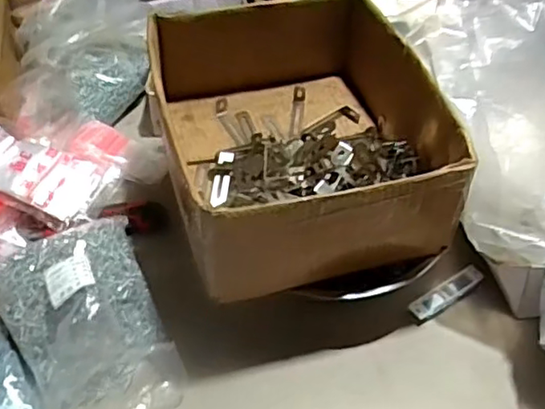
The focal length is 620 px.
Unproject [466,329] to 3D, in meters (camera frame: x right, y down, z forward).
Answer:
(0.197, 0.126, 0.630)

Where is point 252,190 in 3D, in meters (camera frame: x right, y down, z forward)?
(-0.020, -0.014, 0.618)

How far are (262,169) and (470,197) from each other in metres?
0.203

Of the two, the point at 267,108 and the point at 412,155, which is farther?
the point at 267,108

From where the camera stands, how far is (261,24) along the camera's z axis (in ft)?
2.320

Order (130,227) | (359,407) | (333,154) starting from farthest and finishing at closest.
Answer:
(130,227) → (333,154) → (359,407)

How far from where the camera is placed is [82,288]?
563 mm

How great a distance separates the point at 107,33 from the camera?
853mm

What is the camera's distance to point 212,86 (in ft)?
2.460

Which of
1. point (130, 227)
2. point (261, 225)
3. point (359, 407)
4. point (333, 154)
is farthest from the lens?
point (130, 227)

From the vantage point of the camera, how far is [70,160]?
0.724 m

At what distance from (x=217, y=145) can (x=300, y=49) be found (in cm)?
15.8

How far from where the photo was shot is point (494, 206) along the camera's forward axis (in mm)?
562

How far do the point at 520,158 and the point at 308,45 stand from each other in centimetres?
29.9

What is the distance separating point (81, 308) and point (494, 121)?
445mm

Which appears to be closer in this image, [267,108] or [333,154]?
[333,154]

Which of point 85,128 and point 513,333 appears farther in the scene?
point 85,128

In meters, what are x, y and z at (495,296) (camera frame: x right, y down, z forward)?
(0.235, 0.097, 0.654)

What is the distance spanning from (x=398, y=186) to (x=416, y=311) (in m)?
0.174

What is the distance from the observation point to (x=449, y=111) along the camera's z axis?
569 mm

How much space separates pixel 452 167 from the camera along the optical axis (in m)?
0.527

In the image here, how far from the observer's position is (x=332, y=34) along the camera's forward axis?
2.446ft
